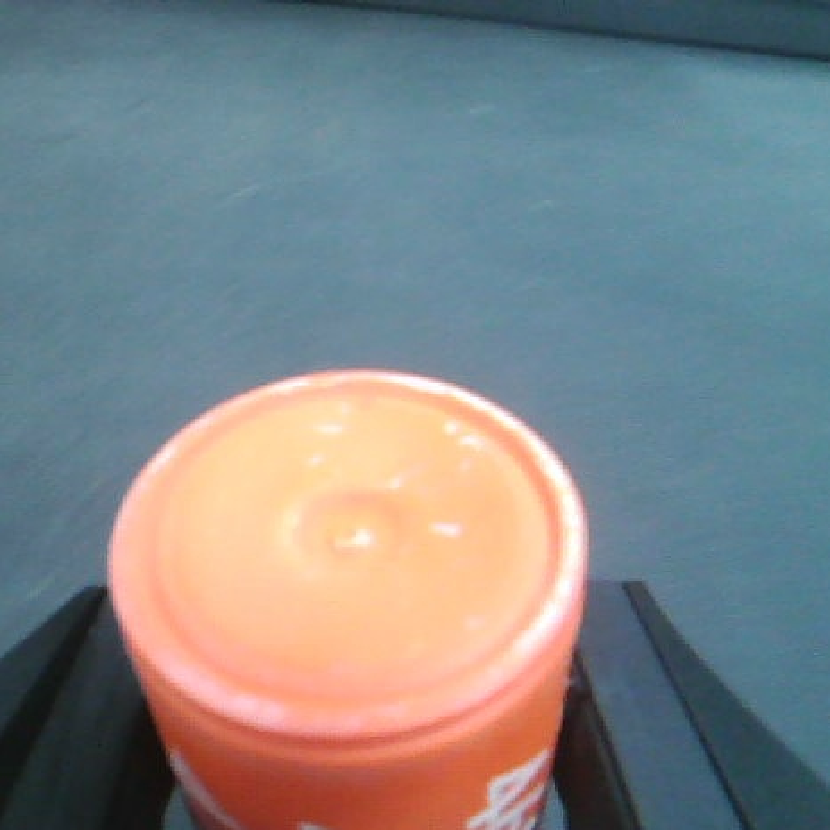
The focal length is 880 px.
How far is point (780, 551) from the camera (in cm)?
30.9
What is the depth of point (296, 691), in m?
0.08
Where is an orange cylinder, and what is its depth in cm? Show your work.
Pixel: (347, 558)
Edge pixels: (117, 614), (580, 614)
Apparent span = 580 - 117 = 463 px
Physical span ~ 4.3 cm
Distance = focal length * physical span / apparent span = 880 * 4.3 / 463 = 8.2 cm
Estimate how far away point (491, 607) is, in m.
0.08
